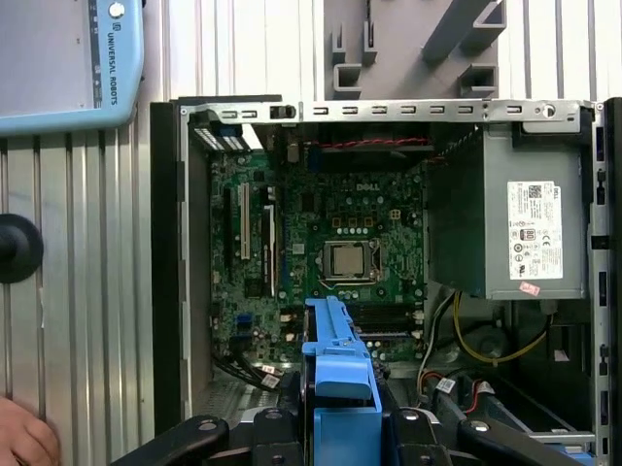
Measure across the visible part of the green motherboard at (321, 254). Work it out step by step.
True span ~ 24.2 cm
Edges: (212, 254), (423, 254)
Span in pixels = 423 - 212 = 211 px
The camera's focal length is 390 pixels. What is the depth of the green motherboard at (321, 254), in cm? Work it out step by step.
Distance = focal length * true span / span in pixels = 390 * 24.2 / 211 = 44.7 cm
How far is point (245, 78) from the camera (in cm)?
45.8
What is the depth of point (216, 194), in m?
0.442
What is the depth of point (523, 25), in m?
0.460
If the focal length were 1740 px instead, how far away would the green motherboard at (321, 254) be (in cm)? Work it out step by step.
Distance = focal length * true span / span in pixels = 1740 * 24.2 / 211 = 199.6 cm
